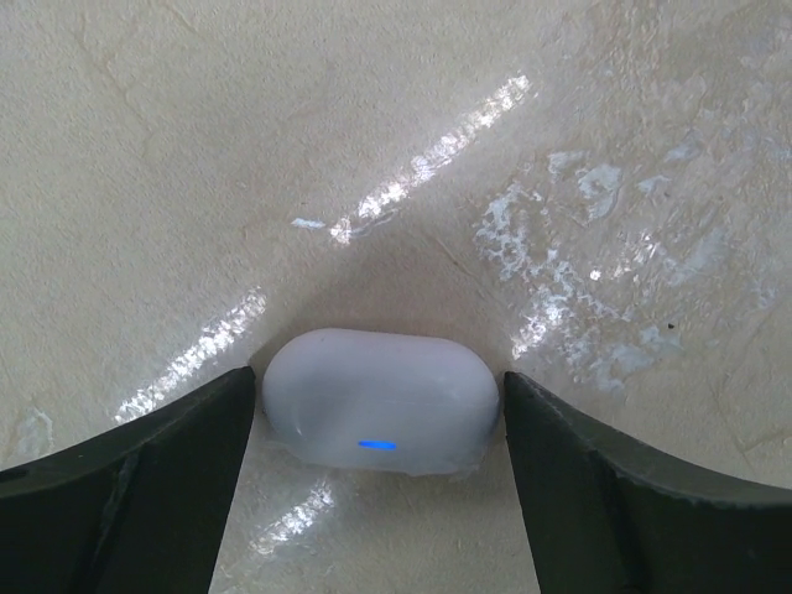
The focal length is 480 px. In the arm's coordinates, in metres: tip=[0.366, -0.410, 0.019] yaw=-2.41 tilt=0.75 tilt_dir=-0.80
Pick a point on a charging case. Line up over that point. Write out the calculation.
Charging case: at (373, 401)
Going straight down, the gripper lands at: (377, 380)
Gap right in the image ≈ 0.000 m
Gap up in the image ≈ -0.001 m
Image right, in the arm's axes = (cos(yaw), sin(yaw)) = (cos(-2.41), sin(-2.41)) = (-0.744, -0.668)
Image up, in the arm's axes = (-sin(yaw), cos(yaw)) = (0.668, -0.744)
Move = gap right × image right + gap up × image up = 0.000 × (-0.744, -0.668) + (-0.001) × (0.668, -0.744) = (-0.001, 0.001) m
Target = tip + move = (0.366, -0.410) + (-0.001, 0.001) = (0.365, -0.409) m
Length of the move = √((-0.001)² + 0.001²) = 0.001 m
Already lined up (within 0.02 m)? 0.001 < 0.02, so yes
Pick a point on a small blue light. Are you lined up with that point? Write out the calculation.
Small blue light: at (364, 444)
Going straight down, the gripper lands at: (377, 380)
Gap right in the image ≈ -0.003 m
Gap up in the image ≈ -0.014 m
Image right, in the arm's axes = (cos(yaw), sin(yaw)) = (cos(-2.41), sin(-2.41)) = (-0.744, -0.668)
Image up, in the arm's axes = (-sin(yaw), cos(yaw)) = (0.668, -0.744)
Move = gap right × image right + gap up × image up = -0.003 × (-0.744, -0.668) + (-0.014) × (0.668, -0.744) = (-0.007, 0.012) m
Target = tip + move = (0.366, -0.410) + (-0.007, 0.012) = (0.359, -0.398) m
Length of the move = √((-0.007)² + 0.012²) = 0.014 m
Lined up (within 0.02 m)? 0.014 < 0.02, so yes
